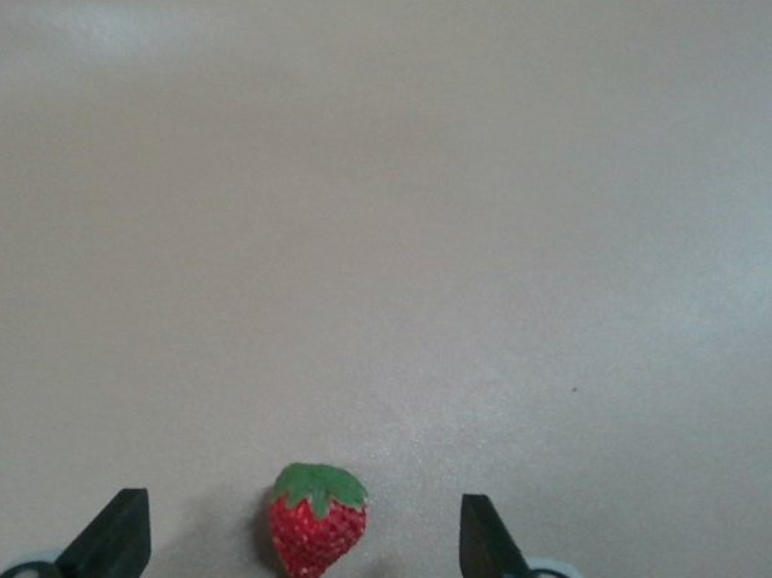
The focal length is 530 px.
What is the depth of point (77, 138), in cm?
24.1
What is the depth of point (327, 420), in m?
0.201
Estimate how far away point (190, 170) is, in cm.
24.6
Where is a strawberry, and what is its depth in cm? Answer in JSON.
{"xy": [317, 506], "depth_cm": 15.6}
